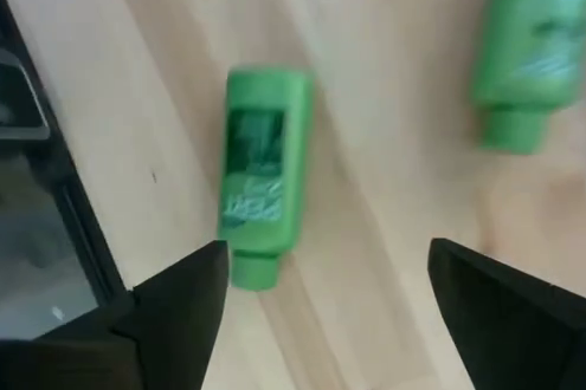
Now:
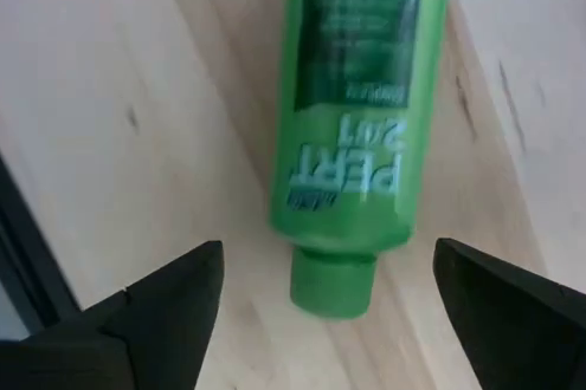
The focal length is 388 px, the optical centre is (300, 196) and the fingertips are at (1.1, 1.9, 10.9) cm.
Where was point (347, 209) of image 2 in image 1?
[252, 229]
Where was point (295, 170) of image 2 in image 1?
[225, 207]
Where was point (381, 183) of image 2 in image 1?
[269, 214]
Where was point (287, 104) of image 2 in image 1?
[223, 171]
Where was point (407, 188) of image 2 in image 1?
[286, 217]
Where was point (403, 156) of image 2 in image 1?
[281, 199]
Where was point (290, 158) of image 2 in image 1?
[223, 200]
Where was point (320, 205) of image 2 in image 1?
[238, 226]
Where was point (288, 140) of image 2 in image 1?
[223, 190]
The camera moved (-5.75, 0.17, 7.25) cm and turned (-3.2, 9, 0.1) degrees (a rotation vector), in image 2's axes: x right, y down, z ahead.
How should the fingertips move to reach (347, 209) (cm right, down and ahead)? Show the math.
Match in image 1: (252, 229)
Lens distortion: small
Without the rotation = (252, 229) rotated by (3.2, -9, -0.1) degrees = (189, 208)
Disparity in x = 189 - 347 = -158 px
Pixels from centre = 189 - 300 = -111 px
Depth = (focal length * move right - pixels from centre * move ahead) / disparity = (388 * (-5.75) - (-111) * 7.25) / (-158) = (-2231 - (-804.75)) / (-158) = -1426.25 / (-158) = 9.0 cm
Right of the camera = (x - centre x) * depth / focal length = (347 - 300) * 9.0 / 388 = 1.1 cm
Down from the camera = (y - centre y) * depth / focal length = (209 - 196) * 9.0 / 388 = 0.3 cm
Offset = (right, down, depth) - fingertips = (1.1, 0.3, 9.0) - (1.1, 1.9, 10.9) = (0.0, -1.6, -1.9) cm
Would closing now pinch that exact spot? no
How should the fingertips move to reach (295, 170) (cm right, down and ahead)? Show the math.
Match in image 1: (225, 207)
Lens distortion: small
Without the rotation = (225, 207) rotated by (3.2, -9, -0.1) degrees = (159, 185)
Disparity in x = 159 - 295 = -136 px
Pixels from centre = 159 - 300 = -141 px
Depth = (focal length * move right - pixels from centre * move ahead) / disparity = (388 * (-5.75) - (-141) * 7.25) / (-136) = (-2231 - (-1022.25)) / (-136) = -1208.75 / (-136) = 8.9 cm
Right of the camera = (x - centre x) * depth / focal length = (295 - 300) * 8.9 / 388 = -0.1 cm
Down from the camera = (y - centre y) * depth / focal length = (170 - 196) * 8.9 / 388 = -0.6 cm
Offset = (right, down, depth) - fingertips = (-0.1, -0.6, 8.9) - (1.1, 1.9, 10.9) = (-1.2, -2.5, -2.0) cm
Would closing now pinch that exact spot? no
